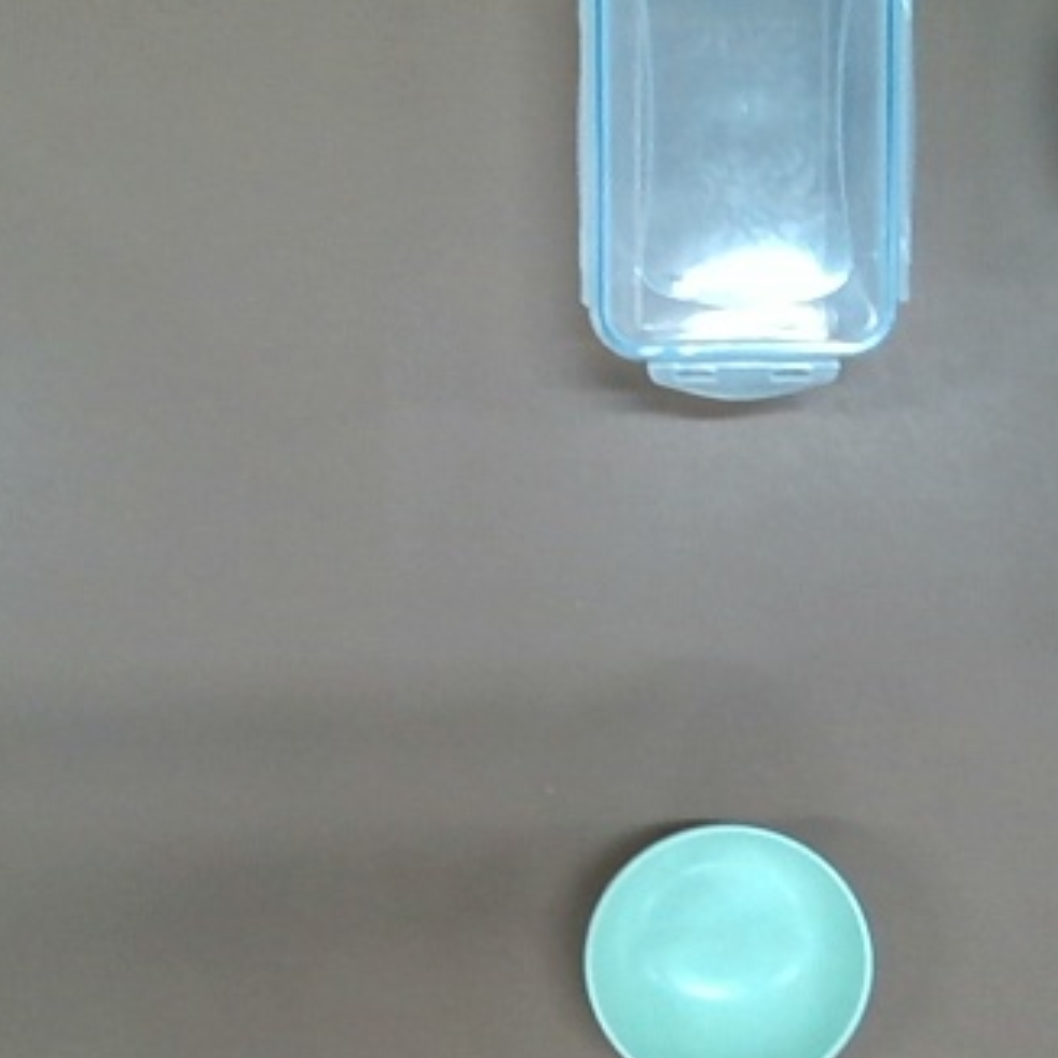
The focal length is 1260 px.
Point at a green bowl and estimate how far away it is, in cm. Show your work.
Pixel: (726, 936)
Edge pixels: (587, 962), (871, 962)
Span in the image = 871 - 587 = 284 px
Real span ~ 13.7 cm
Depth = focal length * real span / span in the image = 1260 * 13.7 / 284 = 60.8 cm
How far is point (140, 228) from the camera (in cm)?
61.5
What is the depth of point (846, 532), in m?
0.62
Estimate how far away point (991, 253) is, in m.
0.60
